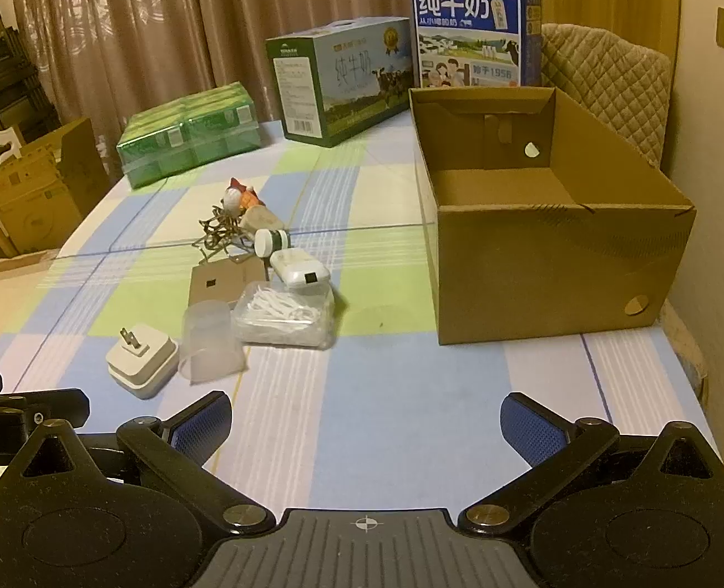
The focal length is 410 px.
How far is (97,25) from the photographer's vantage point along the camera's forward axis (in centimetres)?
126.2

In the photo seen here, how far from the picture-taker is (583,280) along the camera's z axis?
0.290 meters

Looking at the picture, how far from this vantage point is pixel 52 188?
41.29 inches

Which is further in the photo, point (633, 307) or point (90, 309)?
point (90, 309)

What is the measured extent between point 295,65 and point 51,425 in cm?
68.6

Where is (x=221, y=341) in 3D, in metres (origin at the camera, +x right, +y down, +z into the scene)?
(-0.125, 0.042, 0.354)

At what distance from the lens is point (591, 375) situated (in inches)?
11.83

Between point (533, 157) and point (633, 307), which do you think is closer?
point (633, 307)

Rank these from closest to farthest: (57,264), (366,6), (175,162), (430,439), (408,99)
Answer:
(430,439) → (57,264) → (175,162) → (408,99) → (366,6)

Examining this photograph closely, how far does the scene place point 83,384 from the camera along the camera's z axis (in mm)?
348

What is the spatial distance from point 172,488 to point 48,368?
17.55 inches

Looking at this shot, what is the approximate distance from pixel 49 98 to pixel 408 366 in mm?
2244

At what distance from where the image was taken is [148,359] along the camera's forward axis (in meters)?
0.329

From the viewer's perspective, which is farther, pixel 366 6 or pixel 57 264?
pixel 366 6

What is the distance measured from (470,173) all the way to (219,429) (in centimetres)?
54.3

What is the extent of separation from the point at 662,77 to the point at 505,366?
82.5 centimetres

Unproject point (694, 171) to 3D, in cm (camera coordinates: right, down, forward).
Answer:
(77.4, -28.7, 70.6)

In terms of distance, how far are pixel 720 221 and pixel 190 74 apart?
1.910 metres

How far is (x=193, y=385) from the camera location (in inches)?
13.37

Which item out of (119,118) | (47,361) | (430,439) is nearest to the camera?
(430,439)

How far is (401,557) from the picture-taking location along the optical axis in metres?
0.048

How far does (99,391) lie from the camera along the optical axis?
340mm

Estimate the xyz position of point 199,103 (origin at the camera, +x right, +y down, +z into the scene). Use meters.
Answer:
(-0.327, -0.382, 0.727)
